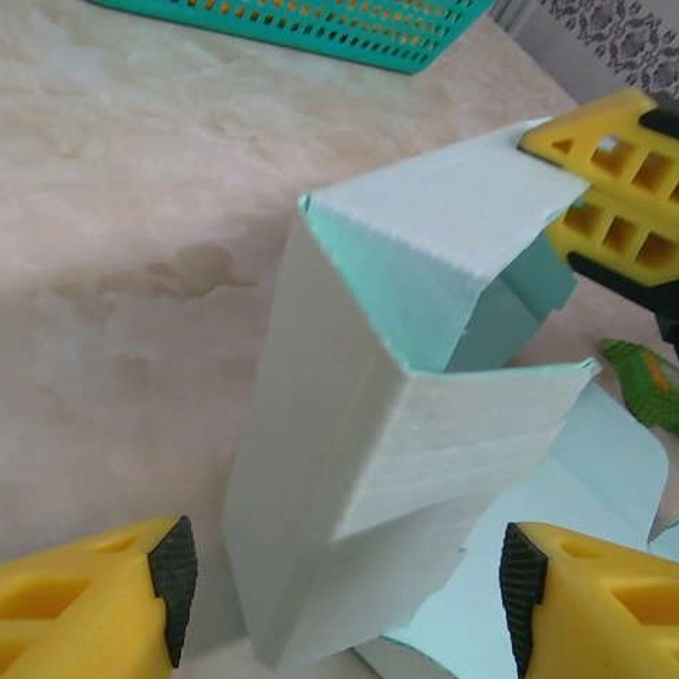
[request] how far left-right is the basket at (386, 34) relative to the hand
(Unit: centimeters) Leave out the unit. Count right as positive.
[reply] 2.8
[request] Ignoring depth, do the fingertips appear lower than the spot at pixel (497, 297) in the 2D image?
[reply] yes
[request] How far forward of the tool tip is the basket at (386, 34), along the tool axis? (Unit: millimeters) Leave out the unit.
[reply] 403
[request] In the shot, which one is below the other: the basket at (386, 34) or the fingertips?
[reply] the fingertips
